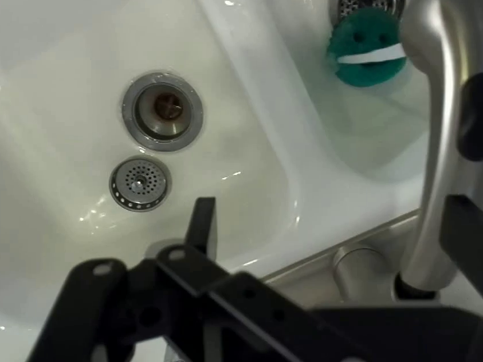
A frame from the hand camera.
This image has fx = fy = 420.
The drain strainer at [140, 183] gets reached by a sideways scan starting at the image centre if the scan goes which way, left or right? Left.
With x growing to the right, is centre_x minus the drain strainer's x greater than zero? Yes.
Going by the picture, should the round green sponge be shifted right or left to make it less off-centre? Left.
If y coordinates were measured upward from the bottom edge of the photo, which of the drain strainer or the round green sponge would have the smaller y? The drain strainer.
